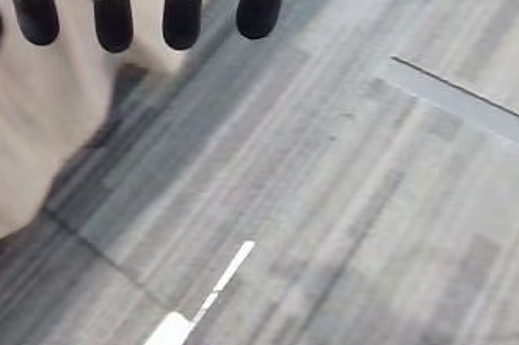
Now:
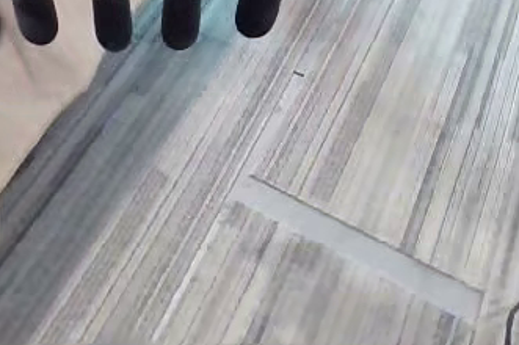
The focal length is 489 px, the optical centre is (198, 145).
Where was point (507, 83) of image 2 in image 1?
on the gripper
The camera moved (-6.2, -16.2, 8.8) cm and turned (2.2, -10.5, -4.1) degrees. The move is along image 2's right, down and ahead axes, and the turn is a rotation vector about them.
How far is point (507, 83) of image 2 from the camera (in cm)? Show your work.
Same point in image 1: it moves with the camera, so can't triangulate
Estimated depth ≈ 5.9 cm
